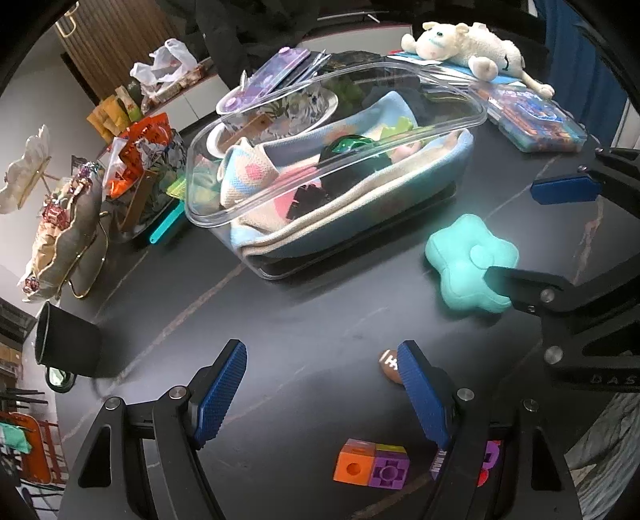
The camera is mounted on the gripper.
### Compared with the small football at pixel 390,365, is the point at 514,153 closer to the camera? (Y/N)
N

### Distance of the point at 259,85 from the lens? No need to be exact.
25 centimetres

### Give me the range from the camera to the point at 367,463. No need to be exact.
11 centimetres

### Along the viewing direction, how far away is the point at 525,211? No need to be exact.
18 centimetres

### Which one is farther, camera-wise: the point at 257,263 or the point at 111,332?
the point at 111,332

### what is distance between the small football at pixel 390,365 and the point at 480,170
No need to be exact.
23 centimetres

